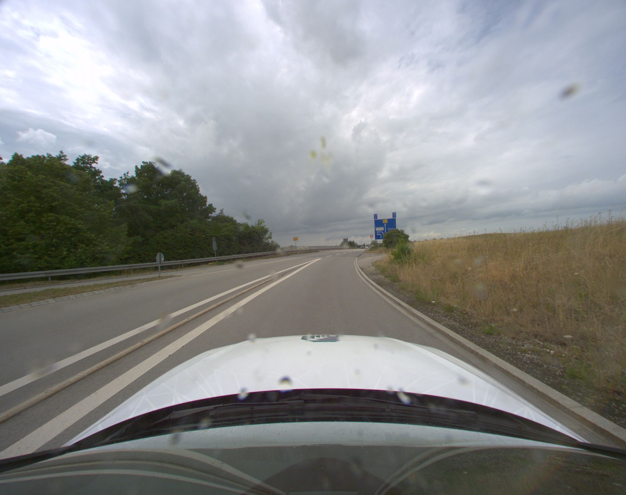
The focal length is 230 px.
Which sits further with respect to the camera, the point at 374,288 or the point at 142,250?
the point at 142,250

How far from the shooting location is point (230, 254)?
31483mm

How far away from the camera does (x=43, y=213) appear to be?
15.3 m

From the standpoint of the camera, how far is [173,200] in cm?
2887

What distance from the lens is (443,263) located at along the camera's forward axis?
895 cm

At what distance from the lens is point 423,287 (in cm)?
669

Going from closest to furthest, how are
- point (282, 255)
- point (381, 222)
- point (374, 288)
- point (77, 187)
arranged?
point (374, 288) < point (77, 187) < point (282, 255) < point (381, 222)

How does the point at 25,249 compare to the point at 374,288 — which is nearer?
the point at 374,288

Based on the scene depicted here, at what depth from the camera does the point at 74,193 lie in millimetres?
16346

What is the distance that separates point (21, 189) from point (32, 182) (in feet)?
2.57

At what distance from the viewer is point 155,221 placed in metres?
28.5

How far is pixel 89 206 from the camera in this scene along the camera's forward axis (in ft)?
57.3

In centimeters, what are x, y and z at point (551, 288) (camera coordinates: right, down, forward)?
(463, 82, 463)

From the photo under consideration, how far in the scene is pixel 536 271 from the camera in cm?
538

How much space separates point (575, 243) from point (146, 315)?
1066cm

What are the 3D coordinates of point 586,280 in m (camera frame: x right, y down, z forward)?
(4.72, 0.59, 4.10)

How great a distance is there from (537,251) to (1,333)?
12.6 meters

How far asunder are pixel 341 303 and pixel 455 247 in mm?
8912

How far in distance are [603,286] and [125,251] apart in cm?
2597

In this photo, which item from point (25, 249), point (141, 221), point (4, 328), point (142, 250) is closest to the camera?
point (4, 328)

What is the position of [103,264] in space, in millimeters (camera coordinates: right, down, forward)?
(-15042, 1276, 16513)

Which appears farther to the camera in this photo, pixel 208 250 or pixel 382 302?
pixel 208 250

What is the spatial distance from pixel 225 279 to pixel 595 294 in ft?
40.1
